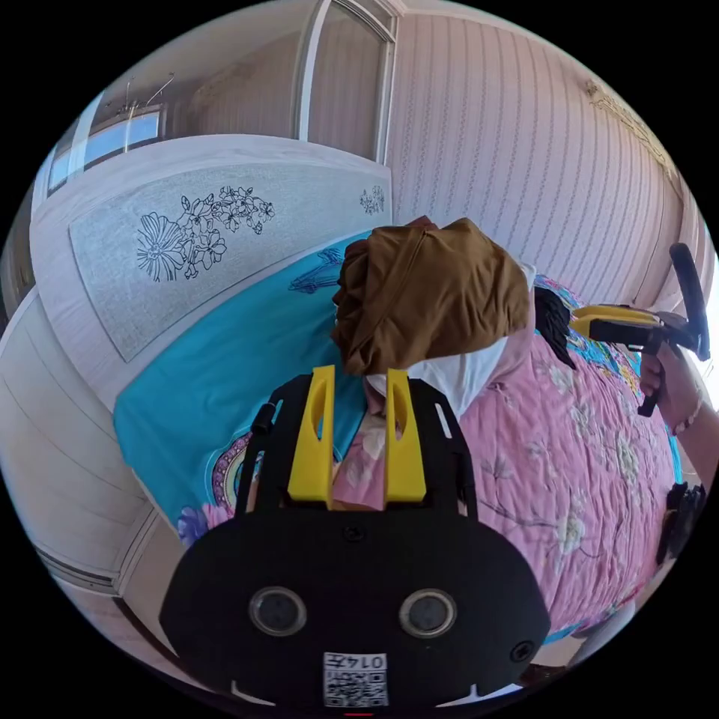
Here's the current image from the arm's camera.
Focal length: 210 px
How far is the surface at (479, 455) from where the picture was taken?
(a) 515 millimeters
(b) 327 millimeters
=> (b) 327 millimeters
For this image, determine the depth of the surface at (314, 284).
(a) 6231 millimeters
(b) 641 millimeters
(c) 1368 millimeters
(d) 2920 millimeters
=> (b) 641 millimeters
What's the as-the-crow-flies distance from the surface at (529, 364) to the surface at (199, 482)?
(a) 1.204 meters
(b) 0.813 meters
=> (b) 0.813 meters
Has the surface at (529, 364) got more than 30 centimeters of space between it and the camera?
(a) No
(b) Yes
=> (b) Yes
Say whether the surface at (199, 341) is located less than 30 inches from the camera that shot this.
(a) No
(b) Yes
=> (b) Yes
